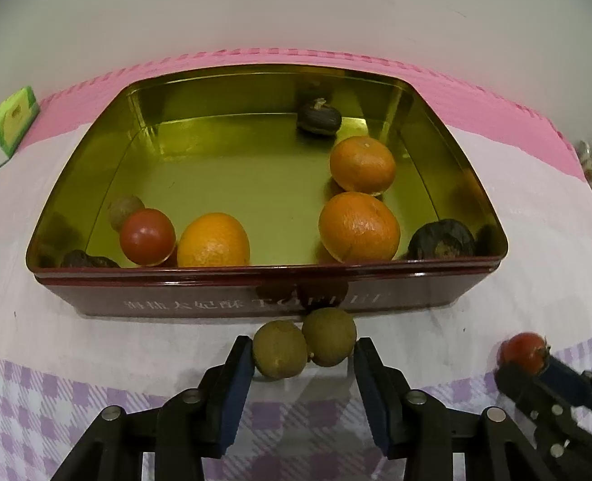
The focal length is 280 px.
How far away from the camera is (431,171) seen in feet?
0.597

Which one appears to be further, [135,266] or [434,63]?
[434,63]

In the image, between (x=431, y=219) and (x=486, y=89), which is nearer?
(x=431, y=219)

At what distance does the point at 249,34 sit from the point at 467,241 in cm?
37.4

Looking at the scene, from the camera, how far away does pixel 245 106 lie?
21.9 centimetres

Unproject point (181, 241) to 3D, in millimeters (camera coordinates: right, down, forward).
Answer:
(-53, -1, 122)

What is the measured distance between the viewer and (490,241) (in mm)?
119

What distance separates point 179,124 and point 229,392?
0.724ft

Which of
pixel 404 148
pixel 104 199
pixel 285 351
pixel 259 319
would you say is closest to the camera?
pixel 285 351

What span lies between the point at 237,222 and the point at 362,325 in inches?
3.14

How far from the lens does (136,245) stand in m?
0.125

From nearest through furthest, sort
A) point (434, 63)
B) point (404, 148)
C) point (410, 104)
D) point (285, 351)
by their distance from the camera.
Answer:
point (285, 351) → point (410, 104) → point (404, 148) → point (434, 63)

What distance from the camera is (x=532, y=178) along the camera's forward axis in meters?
0.233

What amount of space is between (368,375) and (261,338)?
4.5 centimetres

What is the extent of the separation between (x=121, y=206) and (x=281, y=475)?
6.39 inches

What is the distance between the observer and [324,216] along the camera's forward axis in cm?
13.5

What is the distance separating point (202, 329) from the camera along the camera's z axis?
12.7 cm

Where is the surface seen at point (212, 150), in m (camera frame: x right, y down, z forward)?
(-0.063, -0.070, 0.198)

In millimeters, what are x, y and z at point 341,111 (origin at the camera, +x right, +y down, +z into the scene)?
(39, -115, 227)

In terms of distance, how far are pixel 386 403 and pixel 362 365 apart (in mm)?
29

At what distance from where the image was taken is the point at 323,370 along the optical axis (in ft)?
0.395

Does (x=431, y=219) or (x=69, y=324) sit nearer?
(x=69, y=324)

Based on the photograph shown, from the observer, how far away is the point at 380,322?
13.5cm
